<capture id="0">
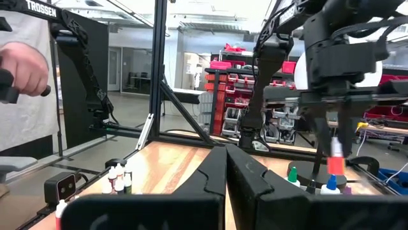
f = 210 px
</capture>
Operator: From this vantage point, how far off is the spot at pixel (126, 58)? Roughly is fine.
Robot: roughly 5.1 meters
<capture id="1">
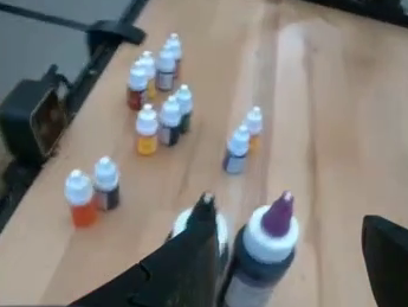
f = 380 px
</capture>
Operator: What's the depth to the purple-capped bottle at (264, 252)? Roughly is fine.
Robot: roughly 0.2 meters
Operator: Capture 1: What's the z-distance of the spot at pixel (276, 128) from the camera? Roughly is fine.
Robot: roughly 0.4 meters
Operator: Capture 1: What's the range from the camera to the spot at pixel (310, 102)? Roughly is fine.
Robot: roughly 0.4 meters
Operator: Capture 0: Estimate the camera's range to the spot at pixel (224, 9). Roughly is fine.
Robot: roughly 4.6 meters
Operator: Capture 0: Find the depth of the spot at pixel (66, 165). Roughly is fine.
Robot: roughly 2.2 meters
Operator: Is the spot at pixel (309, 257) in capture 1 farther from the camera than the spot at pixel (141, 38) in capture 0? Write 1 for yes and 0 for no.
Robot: 0
